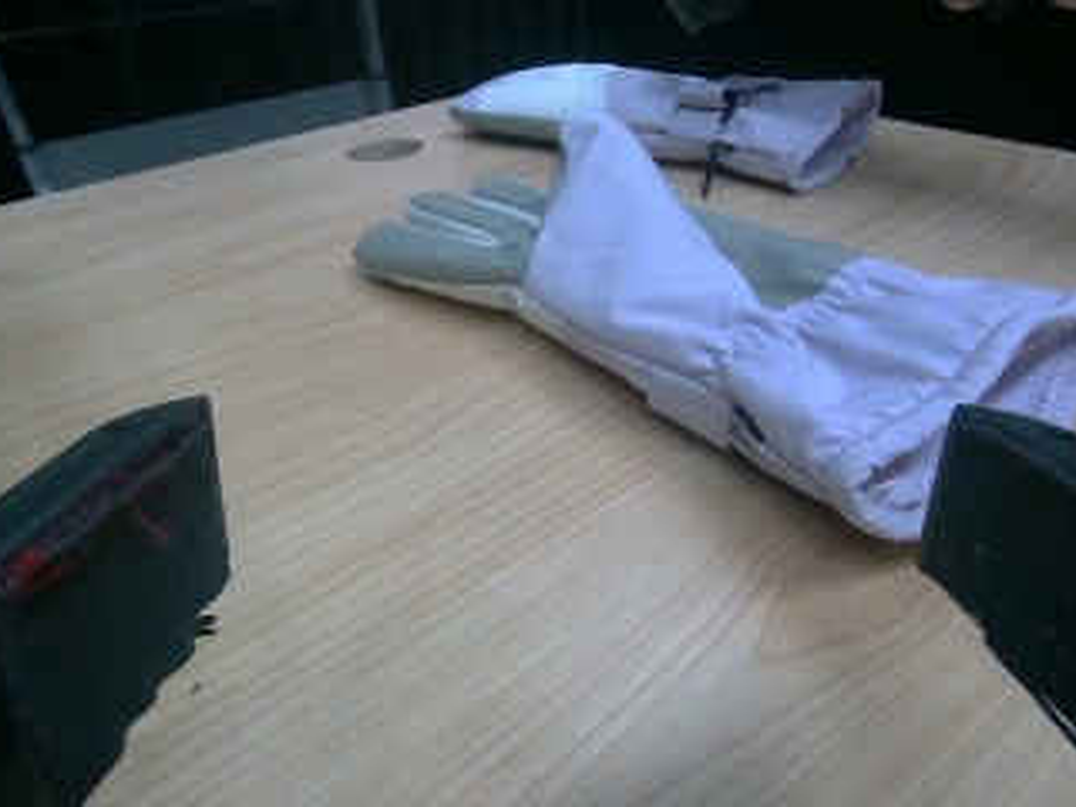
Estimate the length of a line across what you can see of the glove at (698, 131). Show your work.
Real size ≈ 24.0 cm
Edge pixels: (454, 116), (864, 142)
Size in pixels = √((864 - 454)² + (142 - 116)²) = 411 px
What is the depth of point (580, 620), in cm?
16.0
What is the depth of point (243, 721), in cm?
14.4
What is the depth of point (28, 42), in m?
1.258
